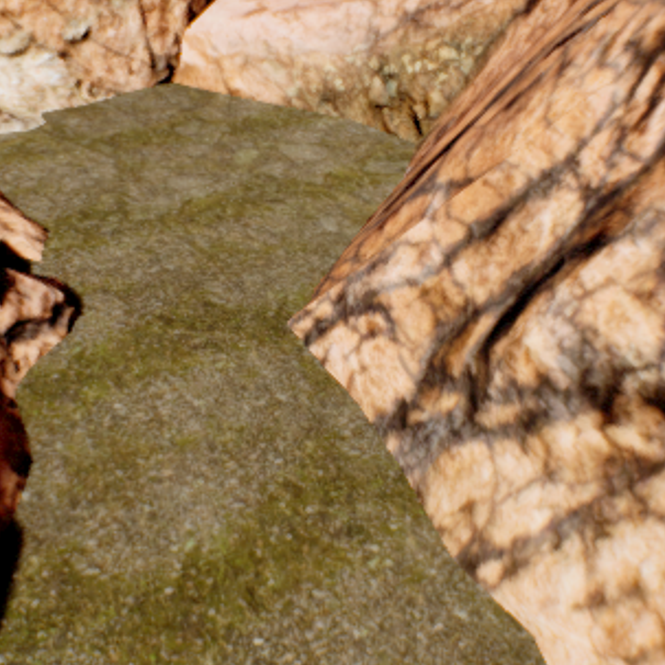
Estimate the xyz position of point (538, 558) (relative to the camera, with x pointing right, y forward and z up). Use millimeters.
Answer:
(1797, 6548, -1951)

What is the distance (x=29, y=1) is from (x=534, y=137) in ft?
39.1

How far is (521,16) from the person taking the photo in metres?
12.8

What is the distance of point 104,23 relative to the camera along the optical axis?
1489 cm

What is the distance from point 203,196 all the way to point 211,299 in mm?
3052

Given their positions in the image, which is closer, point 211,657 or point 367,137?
point 211,657

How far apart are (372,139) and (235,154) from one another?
3.16 m

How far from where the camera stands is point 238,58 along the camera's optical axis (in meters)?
15.9

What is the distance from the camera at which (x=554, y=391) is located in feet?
20.9

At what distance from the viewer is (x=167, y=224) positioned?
11.1 meters

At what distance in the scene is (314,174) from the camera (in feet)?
43.8

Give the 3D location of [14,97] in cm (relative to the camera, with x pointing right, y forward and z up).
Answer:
(-654, 1362, 484)

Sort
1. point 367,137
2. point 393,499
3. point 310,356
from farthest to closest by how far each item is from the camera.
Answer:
point 367,137, point 310,356, point 393,499

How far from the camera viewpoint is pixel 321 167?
13.6 meters

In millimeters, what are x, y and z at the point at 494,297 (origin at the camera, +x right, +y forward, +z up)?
(1636, 7274, 398)

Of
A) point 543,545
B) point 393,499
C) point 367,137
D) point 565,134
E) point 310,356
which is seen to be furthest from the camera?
point 367,137

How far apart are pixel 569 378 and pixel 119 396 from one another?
15.8 feet

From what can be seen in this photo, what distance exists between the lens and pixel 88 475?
7139mm

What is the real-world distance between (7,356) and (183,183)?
17.5ft

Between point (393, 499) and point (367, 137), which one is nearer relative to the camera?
point (393, 499)

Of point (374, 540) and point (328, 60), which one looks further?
point (328, 60)

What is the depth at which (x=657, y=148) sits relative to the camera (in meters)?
6.03

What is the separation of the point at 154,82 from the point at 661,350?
13712 mm
